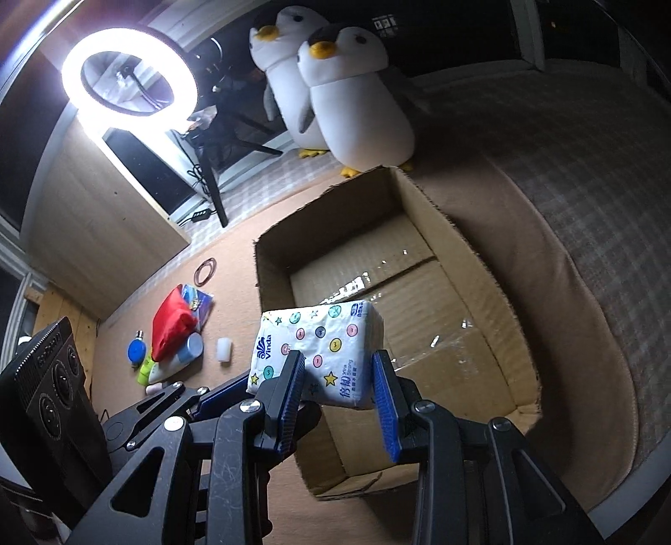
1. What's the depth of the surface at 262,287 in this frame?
It's roughly 238 mm from the lens.
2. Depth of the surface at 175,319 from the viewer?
It's roughly 302 mm from the lens.
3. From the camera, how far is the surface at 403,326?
It's about 224 mm away.
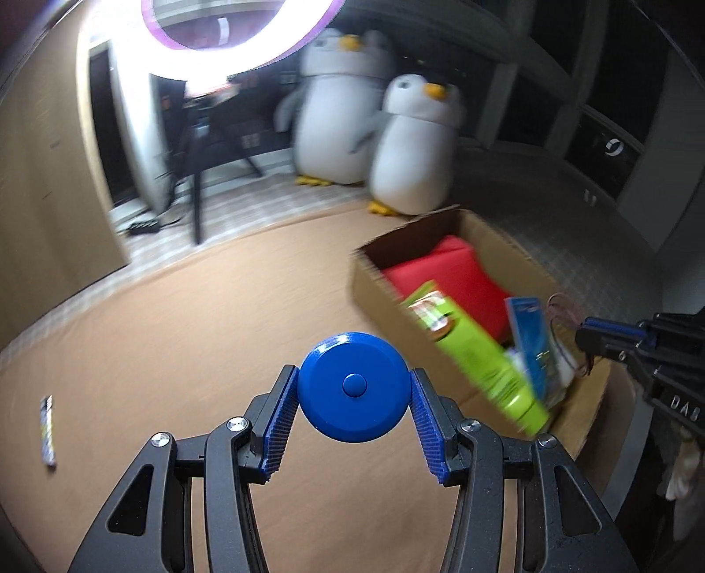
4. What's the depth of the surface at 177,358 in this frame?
It's roughly 213 mm from the lens.
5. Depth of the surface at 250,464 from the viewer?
It's roughly 62 mm from the lens.
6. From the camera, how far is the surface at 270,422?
It's about 78 mm away.
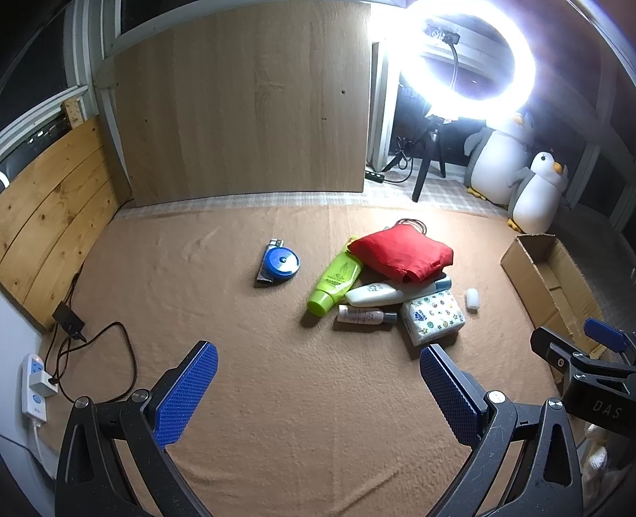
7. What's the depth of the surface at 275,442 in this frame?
It's roughly 201 mm from the lens.
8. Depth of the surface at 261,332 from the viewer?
It's roughly 285 mm from the lens.
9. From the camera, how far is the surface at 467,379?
It's about 75 mm away.
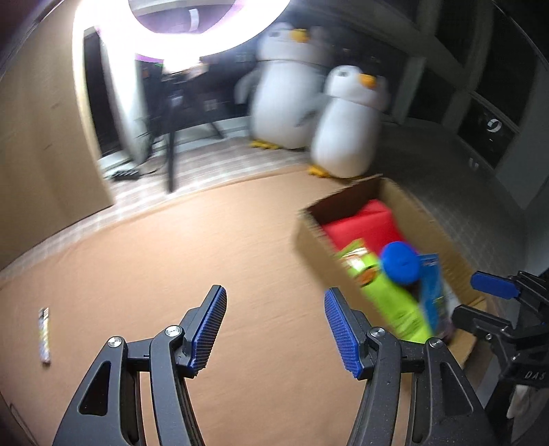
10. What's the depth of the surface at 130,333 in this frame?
It's roughly 176 mm from the lens.
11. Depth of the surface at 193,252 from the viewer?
It's roughly 249 mm from the lens.
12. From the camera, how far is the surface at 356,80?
It's about 227 mm away.
